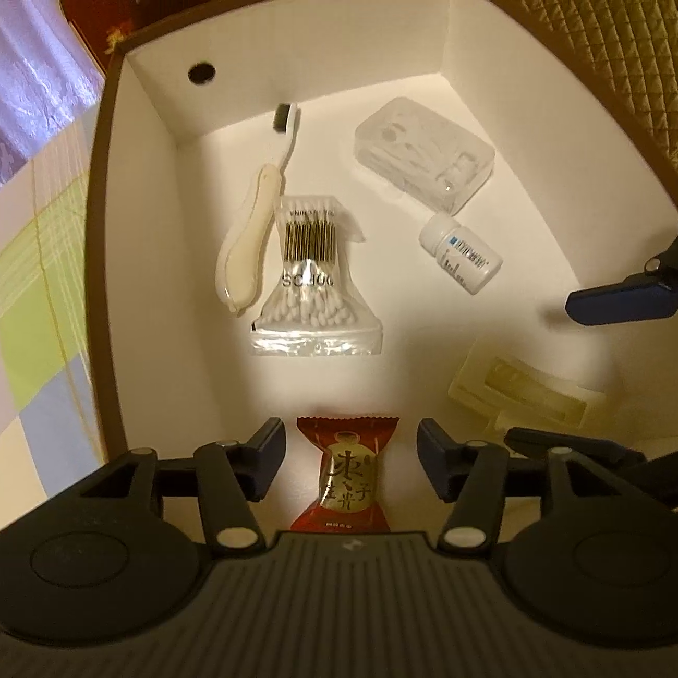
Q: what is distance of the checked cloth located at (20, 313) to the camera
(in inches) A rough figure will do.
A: 10 in
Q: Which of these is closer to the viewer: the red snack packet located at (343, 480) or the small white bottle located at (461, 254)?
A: The red snack packet
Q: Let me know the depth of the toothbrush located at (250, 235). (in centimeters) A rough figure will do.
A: 23 cm
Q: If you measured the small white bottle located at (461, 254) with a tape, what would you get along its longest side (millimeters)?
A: 49 mm
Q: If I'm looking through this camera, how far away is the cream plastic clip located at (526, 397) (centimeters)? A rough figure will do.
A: 18 cm
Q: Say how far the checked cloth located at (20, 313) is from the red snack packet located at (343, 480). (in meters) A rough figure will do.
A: 0.30 m
